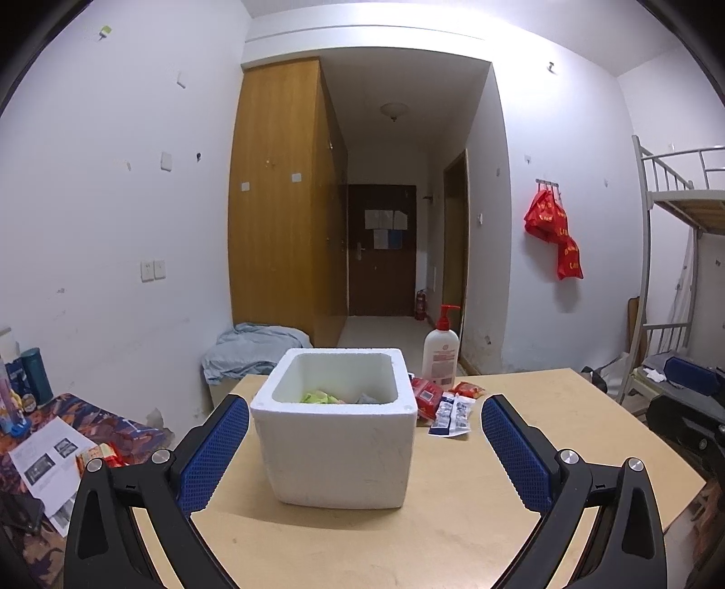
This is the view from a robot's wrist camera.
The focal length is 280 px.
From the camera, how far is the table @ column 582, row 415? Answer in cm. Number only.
44.1

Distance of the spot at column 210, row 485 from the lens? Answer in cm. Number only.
6.9

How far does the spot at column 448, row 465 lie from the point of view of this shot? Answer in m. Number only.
0.378

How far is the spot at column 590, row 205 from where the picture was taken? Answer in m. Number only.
1.447

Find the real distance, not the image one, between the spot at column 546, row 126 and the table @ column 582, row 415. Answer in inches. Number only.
78.2

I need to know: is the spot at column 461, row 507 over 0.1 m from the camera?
Yep.

